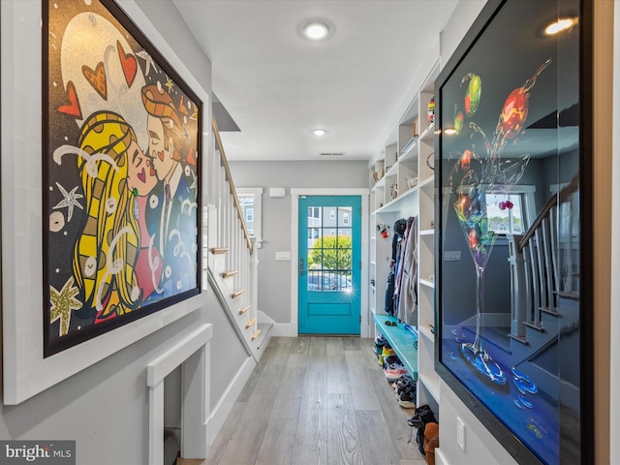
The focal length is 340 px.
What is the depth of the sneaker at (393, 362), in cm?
345.5
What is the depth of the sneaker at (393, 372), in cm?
323.0
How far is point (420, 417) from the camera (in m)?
2.207
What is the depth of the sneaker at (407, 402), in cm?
271.5
